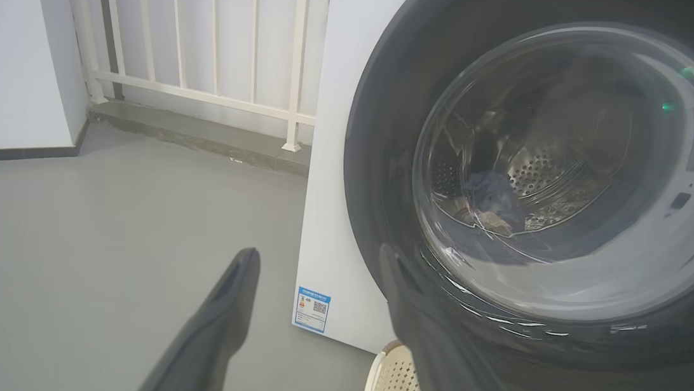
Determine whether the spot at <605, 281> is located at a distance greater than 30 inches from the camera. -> no
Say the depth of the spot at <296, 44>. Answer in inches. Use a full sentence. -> The spot at <296, 44> appears at a camera distance of 46.1 inches.
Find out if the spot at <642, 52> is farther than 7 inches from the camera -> yes
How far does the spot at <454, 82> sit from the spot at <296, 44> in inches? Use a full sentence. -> In the real scene, the spot at <296, 44> and the spot at <454, 82> are separated by 36.6 inches, point to point.
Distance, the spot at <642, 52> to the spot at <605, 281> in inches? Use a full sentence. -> The spot at <642, 52> and the spot at <605, 281> are 12.3 inches apart.
